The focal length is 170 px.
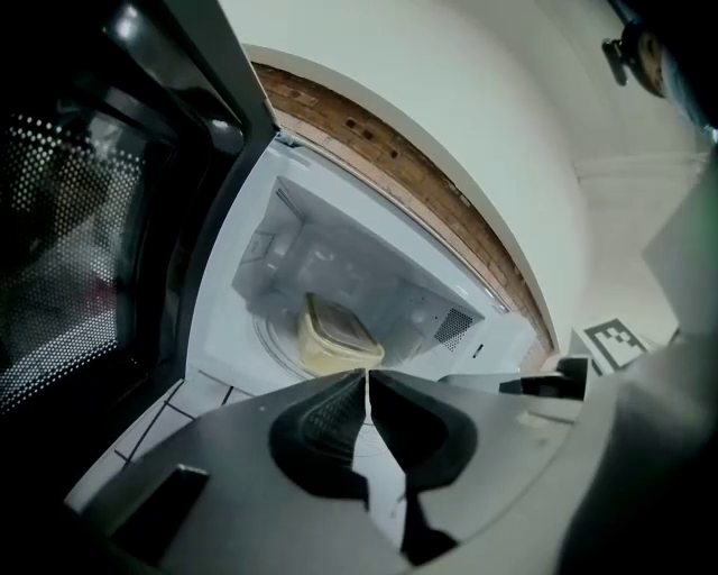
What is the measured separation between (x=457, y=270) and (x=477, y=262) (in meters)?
0.749

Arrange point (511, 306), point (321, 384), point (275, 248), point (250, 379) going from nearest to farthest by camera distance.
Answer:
point (321, 384) → point (250, 379) → point (275, 248) → point (511, 306)

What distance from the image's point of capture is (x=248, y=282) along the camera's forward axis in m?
0.243

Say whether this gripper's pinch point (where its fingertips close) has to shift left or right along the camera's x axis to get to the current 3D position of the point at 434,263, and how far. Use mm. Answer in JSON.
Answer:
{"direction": "right", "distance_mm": 62}

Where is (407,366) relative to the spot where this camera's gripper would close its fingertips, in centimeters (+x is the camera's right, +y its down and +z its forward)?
(7.4, 8.7, 16.7)

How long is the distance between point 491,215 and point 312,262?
0.731m

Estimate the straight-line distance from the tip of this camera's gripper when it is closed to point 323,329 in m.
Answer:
0.108

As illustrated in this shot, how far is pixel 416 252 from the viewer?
14.6 cm

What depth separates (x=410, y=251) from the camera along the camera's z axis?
14.5 cm

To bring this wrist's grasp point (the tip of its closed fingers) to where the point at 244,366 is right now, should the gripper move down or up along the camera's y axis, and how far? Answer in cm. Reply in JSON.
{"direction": "down", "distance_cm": 2.8}

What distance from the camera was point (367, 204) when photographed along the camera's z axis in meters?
0.127

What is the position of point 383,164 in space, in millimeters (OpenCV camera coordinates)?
(79, -442, 531)

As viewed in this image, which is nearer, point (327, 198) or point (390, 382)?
point (390, 382)

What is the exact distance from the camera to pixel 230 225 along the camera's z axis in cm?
10.2

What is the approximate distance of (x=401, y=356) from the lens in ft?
0.982

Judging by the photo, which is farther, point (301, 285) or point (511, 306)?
point (511, 306)

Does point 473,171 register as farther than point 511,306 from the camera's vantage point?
No

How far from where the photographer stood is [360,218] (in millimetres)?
128

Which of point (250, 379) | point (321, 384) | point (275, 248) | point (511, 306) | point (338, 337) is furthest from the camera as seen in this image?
point (511, 306)

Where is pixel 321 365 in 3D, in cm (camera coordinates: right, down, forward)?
(-4.8, 9.5, 19.1)

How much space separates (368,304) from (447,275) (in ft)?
0.959

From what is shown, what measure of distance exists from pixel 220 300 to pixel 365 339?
187 mm

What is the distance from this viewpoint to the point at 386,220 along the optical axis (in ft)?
0.437

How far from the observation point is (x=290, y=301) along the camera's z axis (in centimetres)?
34.6

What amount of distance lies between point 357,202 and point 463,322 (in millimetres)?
216

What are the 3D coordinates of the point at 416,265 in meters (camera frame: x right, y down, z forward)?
(0.052, -0.020, 0.154)

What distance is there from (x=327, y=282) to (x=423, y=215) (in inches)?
18.60
